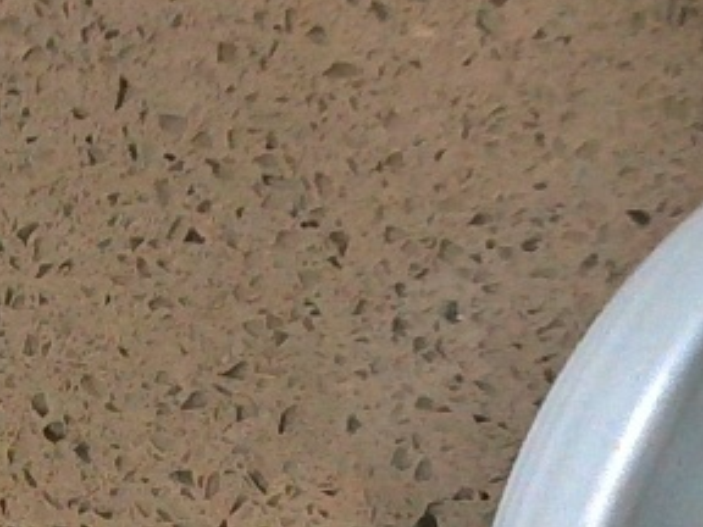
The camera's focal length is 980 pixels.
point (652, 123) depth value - 5.4 inches.
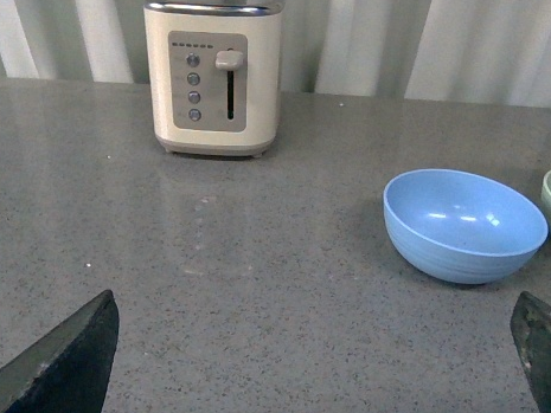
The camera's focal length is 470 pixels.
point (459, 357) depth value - 13.0 inches.
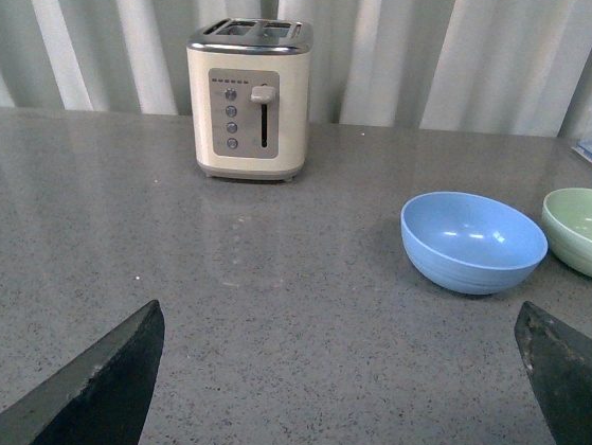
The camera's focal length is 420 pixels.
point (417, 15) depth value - 27.6 inches.
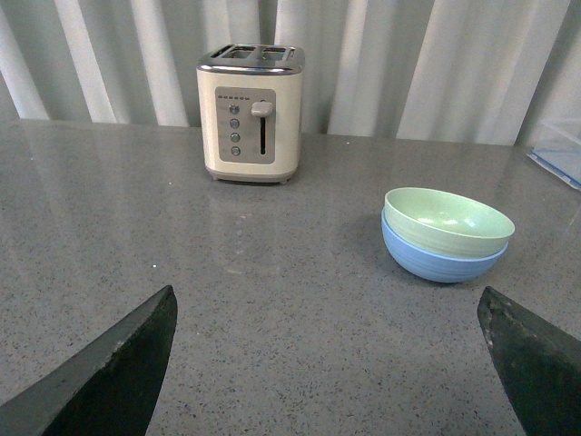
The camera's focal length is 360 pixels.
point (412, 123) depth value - 30.8 inches.
